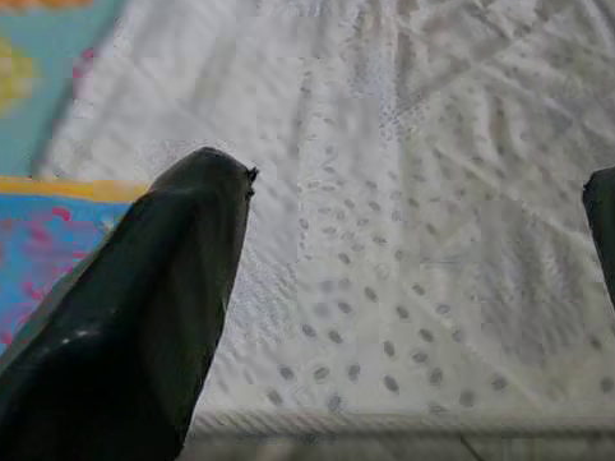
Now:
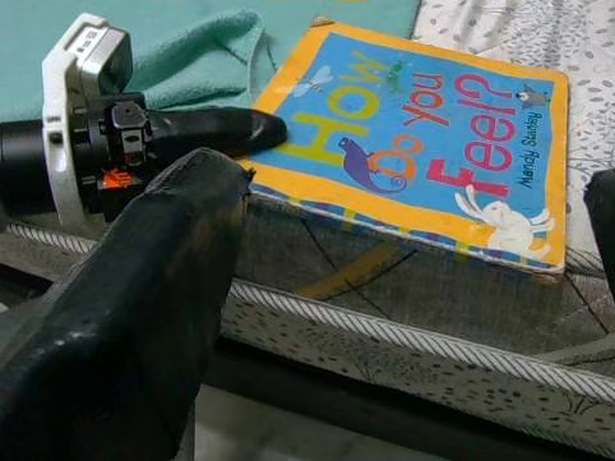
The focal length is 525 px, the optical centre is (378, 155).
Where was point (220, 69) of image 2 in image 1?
out of view
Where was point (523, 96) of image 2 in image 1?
hidden
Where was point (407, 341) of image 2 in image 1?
out of view
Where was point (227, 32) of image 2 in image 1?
out of view
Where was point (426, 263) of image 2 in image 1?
out of view
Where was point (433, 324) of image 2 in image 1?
out of view
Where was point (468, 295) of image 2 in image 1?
out of view
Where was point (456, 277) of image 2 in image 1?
out of view
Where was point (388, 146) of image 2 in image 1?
out of view
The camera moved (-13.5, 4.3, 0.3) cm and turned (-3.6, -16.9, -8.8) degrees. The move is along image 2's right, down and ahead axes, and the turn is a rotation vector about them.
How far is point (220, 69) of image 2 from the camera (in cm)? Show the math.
Same point in image 1: out of view, so can't triangulate
Depth by eye: about 36.2 cm
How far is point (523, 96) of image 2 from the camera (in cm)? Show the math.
Same point in image 1: hidden, so can't triangulate
Depth by eye: about 32.8 cm
